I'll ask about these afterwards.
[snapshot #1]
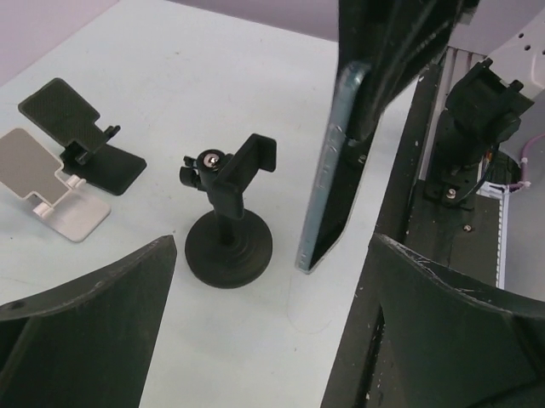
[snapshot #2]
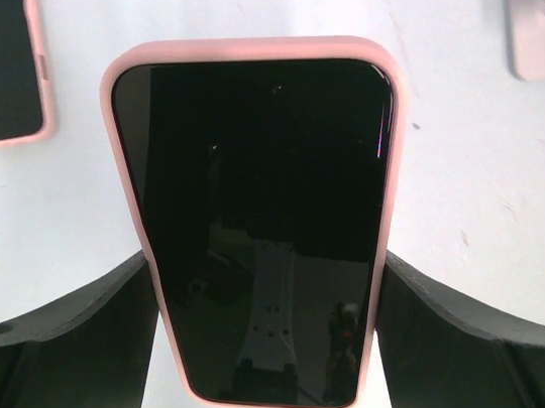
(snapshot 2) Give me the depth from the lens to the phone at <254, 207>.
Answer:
Depth: 10.6 centimeters.
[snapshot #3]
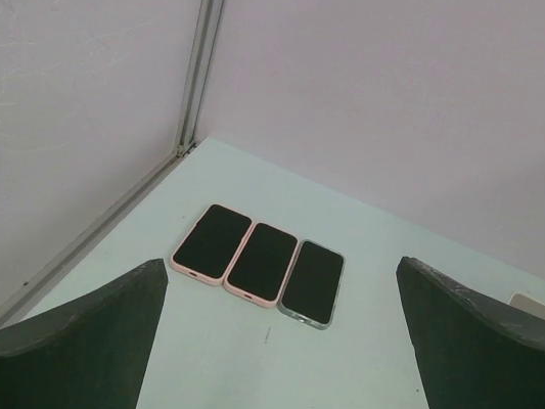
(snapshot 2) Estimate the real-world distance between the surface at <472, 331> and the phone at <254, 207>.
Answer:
Around 5.8 centimeters.
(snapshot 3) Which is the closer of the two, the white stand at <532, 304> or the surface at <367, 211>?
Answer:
Going with the white stand at <532, 304>.
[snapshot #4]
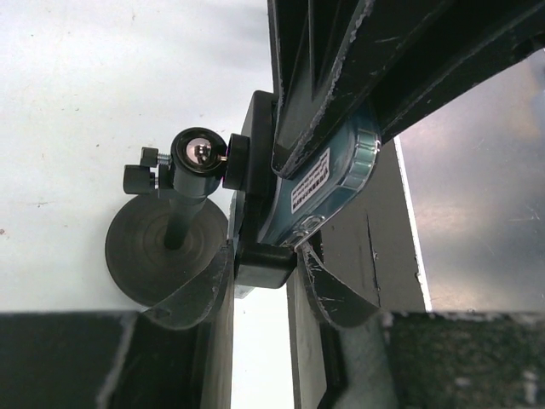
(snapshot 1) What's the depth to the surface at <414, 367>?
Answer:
That's 10.6 centimeters.
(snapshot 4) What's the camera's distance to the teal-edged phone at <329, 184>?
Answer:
Maybe 10.2 centimeters.
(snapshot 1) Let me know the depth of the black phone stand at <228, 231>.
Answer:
I'd say 39.8 centimeters.
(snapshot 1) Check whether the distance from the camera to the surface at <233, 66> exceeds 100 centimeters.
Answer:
Nope.
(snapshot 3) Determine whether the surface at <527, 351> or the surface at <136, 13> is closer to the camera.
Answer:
The surface at <527, 351> is closer to the camera.
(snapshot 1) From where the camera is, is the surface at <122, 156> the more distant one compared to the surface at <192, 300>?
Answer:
Yep.
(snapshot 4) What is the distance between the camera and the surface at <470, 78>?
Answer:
I'd estimate 8.8 centimeters.
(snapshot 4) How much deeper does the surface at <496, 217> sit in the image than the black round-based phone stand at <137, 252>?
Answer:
Roughly 15.6 centimeters farther from the camera.
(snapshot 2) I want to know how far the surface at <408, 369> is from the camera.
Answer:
10.3 centimeters.
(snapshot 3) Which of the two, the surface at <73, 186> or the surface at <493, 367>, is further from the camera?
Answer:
The surface at <73, 186> is deeper.
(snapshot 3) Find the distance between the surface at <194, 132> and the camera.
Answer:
Looks like 80.5 centimeters.
